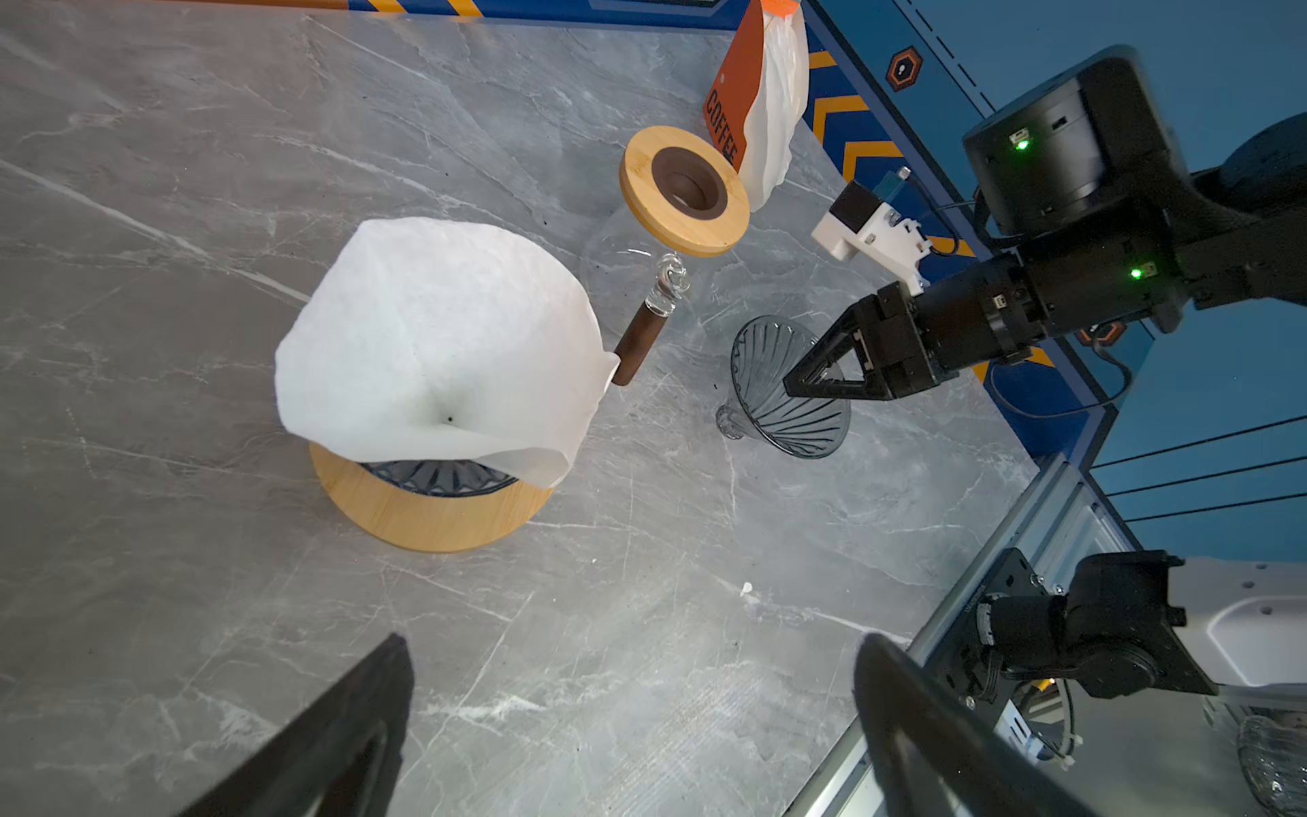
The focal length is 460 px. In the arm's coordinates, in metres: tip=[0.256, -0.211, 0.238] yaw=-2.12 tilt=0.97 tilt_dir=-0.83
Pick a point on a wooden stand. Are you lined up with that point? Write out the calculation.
Wooden stand: pixel (410, 520)
Where the gripper would land if lowered vertically: (492, 648)
Error right in the picture ~ -0.054 m
Error up in the picture ~ 0.049 m
Picture right, in the arm's axes = (cos(yaw), sin(yaw)) = (cos(-2.12), sin(-2.12)) = (-0.522, -0.853)
Picture up, in the arm's axes = (-sin(yaw), cos(yaw)) = (0.853, -0.522)
Move = error right * picture right + error up * picture up = -0.054 * (-0.522, -0.853) + 0.049 * (0.853, -0.522) = (0.070, 0.020) m
New position = tip + move = (0.256, -0.211) + (0.070, 0.020) = (0.326, -0.191) m
Length of the move = sqrt(0.070**2 + 0.020**2) = 0.073 m
Lined up (within 0.02 m)? 0.073 >= 0.02, so no
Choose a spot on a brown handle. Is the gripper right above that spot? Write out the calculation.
Brown handle: pixel (647, 325)
Where the gripper would land if lowered vertically: (492, 648)
Error right in the picture ~ 0.069 m
Error up in the picture ~ 0.186 m
Picture right, in the arm's axes = (cos(yaw), sin(yaw)) = (cos(-2.12), sin(-2.12)) = (-0.522, -0.853)
Picture up, in the arm's axes = (-sin(yaw), cos(yaw)) = (0.853, -0.522)
Move = error right * picture right + error up * picture up = 0.069 * (-0.522, -0.853) + 0.186 * (0.853, -0.522) = (0.123, -0.156) m
New position = tip + move = (0.256, -0.211) + (0.123, -0.156) = (0.379, -0.367) m
Length of the move = sqrt(0.123**2 + (-0.156)**2) = 0.199 m
Lined up (within 0.02 m)? 0.199 >= 0.02, so no
